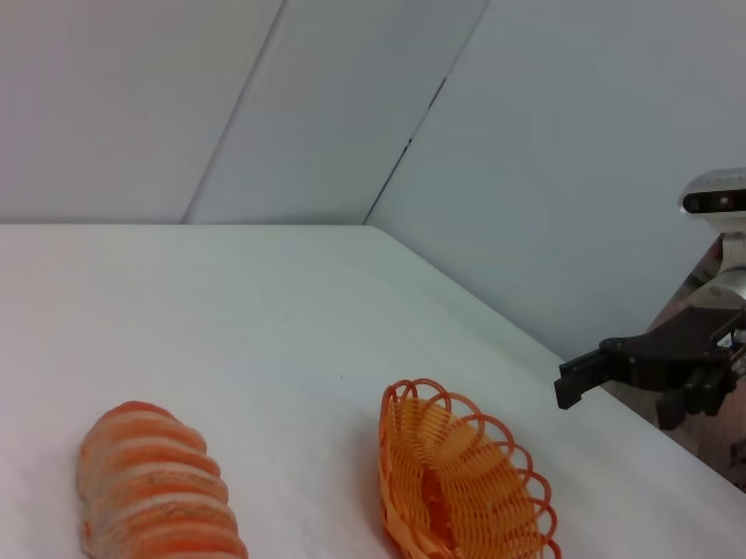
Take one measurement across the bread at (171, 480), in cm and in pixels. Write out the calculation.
True size ≈ 6.5 cm
Edges: (77, 480), (222, 480)
Size in pixels = 222 - 77 = 145 px
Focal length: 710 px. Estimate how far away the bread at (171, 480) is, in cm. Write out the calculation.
Distance = focal length * true size / size in pixels = 710 * 6.5 / 145 = 31.8 cm
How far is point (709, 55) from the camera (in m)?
0.80
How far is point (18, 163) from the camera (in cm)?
48.4
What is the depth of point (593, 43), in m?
0.86
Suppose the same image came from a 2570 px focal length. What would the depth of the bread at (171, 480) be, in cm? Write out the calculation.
Distance = focal length * true size / size in pixels = 2570 * 6.5 / 145 = 115.2 cm
